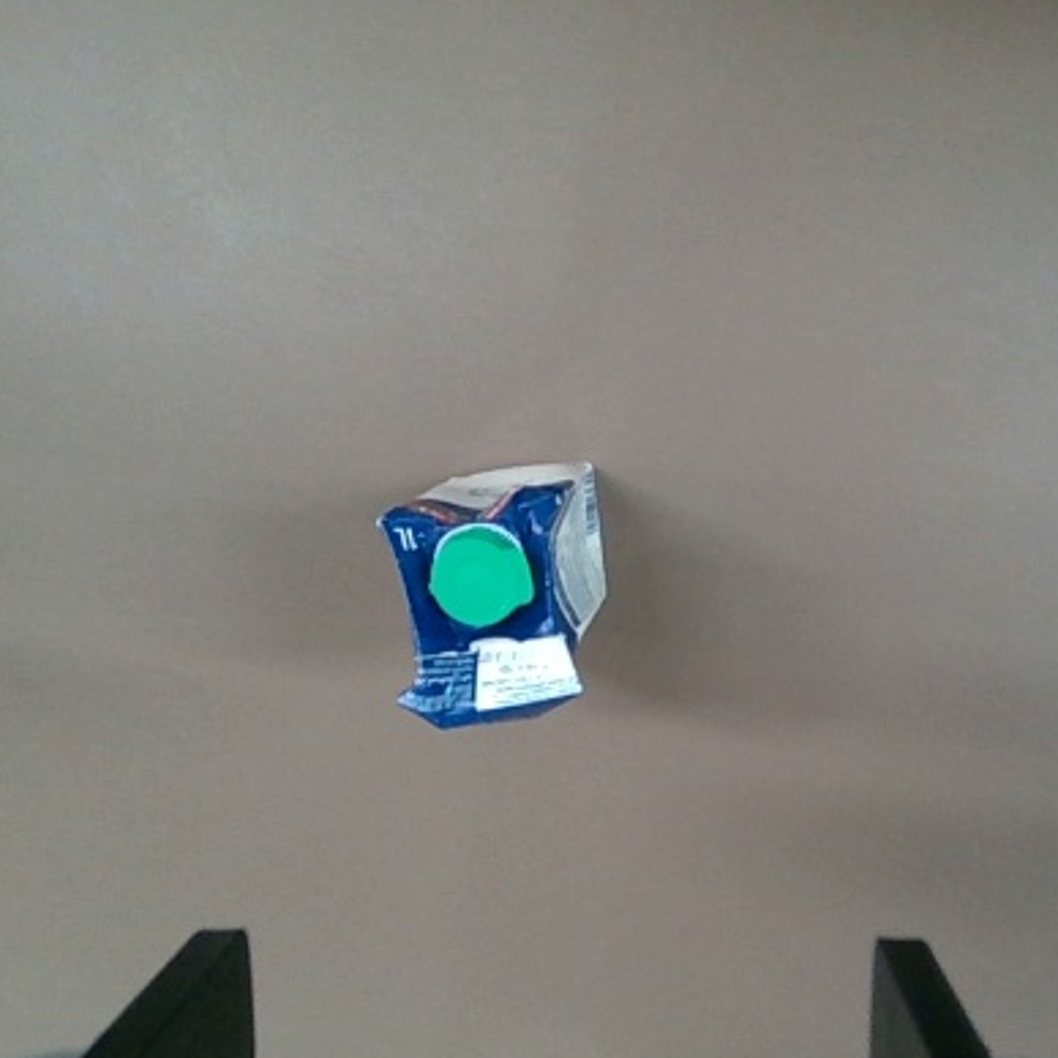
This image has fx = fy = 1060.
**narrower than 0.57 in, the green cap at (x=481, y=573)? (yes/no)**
No.

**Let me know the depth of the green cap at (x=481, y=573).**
~0.349 m.

